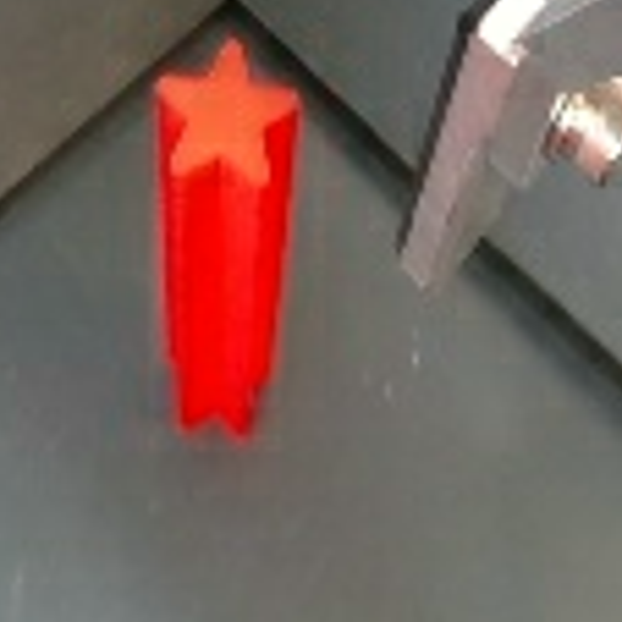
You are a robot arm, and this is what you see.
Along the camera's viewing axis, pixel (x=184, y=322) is 238 mm out.
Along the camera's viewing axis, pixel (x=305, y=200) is 325 mm out.
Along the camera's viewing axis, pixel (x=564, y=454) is 296 mm out.
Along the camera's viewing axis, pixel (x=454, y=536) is 280 mm out.
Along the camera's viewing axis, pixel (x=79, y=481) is 271 mm out.
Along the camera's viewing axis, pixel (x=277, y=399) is 291 mm out.
